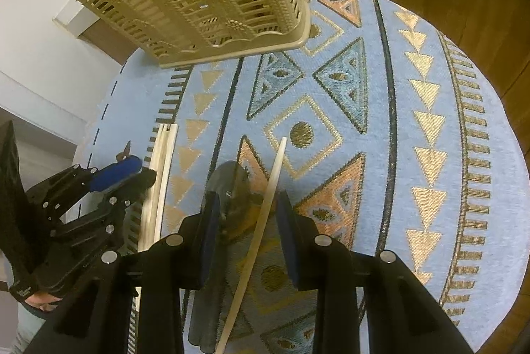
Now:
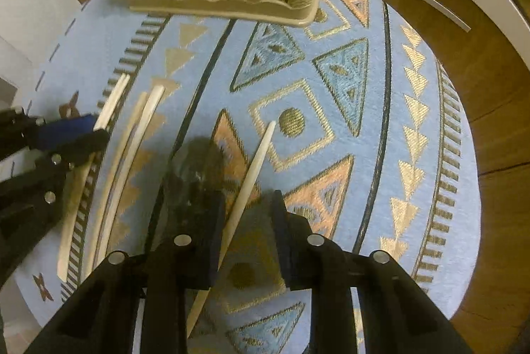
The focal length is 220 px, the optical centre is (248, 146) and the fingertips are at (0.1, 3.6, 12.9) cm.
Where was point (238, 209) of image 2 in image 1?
[262, 218]
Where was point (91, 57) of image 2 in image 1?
[135, 112]
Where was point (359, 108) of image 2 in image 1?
[363, 107]
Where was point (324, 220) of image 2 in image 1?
[344, 219]
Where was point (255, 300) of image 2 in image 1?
[286, 302]
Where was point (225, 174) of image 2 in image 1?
[251, 189]
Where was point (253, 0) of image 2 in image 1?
[249, 37]
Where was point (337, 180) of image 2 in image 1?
[351, 179]
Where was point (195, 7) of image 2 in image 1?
[208, 55]
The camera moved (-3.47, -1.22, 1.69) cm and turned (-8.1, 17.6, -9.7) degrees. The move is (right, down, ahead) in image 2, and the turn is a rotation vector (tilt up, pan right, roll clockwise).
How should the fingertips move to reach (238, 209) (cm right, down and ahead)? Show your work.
Same point in image 1: (262, 218)
Lens distortion: small
Corrected for the turn = (262, 218) rotated by (8.1, -17.6, 9.7) degrees = (184, 182)
Parallax in x = 184 - 238 = -54 px
Pixels from centre = 184 - 248 = -64 px
Depth = (focal length × move right - pixels from centre × move ahead) / parallax = (220 × (-3.47) - (-64) × 1.69) / (-54) = (-763.4 - (-108.16)) / (-54) = -655.24 / (-54) = 12.1 cm
Right of the camera = (x - centre x) × depth / focal length = (238 - 248) × 12.1 / 220 = -0.6 cm
Down from the camera = (y - centre y) × depth / focal length = (209 - 146) × 12.1 / 220 = 3.5 cm
From the fingertips = (right, down, depth) - fingertips = (-0.6, 3.5, 12.1) - (0.1, 3.6, 12.9) = (-0.7, -0.1, -0.8) cm
Is that point where the fingertips would close? yes
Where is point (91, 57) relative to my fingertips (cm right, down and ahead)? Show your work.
Same point in image 1: (135, 112)
Lens distortion: too large to triangulate
Depth by eye ≈ 16.6 cm
Right of the camera ≈ -15.8 cm
Down from the camera ≈ -9.0 cm
From the fingertips = (right, down, depth) - fingertips = (-15.8, -9.0, 16.6) - (0.1, 3.6, 12.9) = (-15.9, -12.6, 3.7) cm
Is that point where the fingertips would close? no
